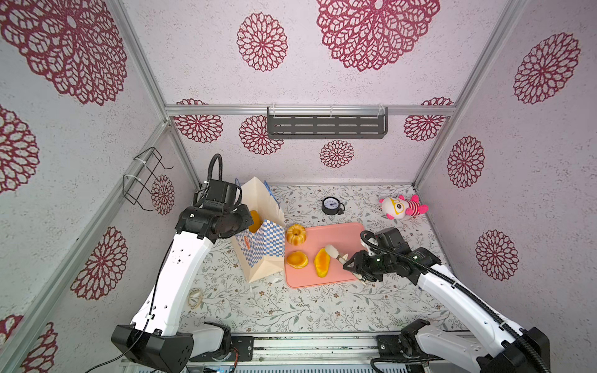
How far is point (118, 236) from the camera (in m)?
0.732
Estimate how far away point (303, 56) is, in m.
0.814
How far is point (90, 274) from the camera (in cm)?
62.9
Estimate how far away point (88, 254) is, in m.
0.586
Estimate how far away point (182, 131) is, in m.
1.036
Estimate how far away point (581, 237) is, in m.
0.555
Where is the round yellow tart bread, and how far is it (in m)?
(297, 259), 0.907 m
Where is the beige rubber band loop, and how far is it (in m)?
(193, 289), 0.856 m
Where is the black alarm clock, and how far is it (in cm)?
(331, 205), 111.5 cm
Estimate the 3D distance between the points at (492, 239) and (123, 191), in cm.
122.7
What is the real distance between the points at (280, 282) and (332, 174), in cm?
63.9
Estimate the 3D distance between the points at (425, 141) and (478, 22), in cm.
45.1
